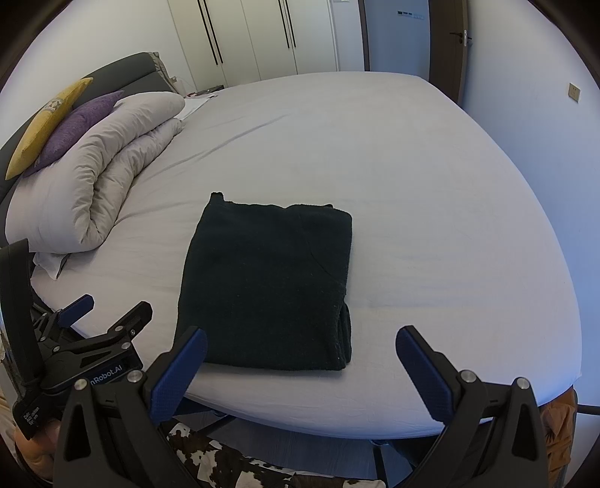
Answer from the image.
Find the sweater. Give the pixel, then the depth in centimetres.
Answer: (x=270, y=289), 30.3 centimetres
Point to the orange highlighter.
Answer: not in frame
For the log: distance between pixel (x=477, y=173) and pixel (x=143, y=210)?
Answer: roughly 87.7 centimetres
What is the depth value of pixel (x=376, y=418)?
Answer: roughly 21.3 centimetres
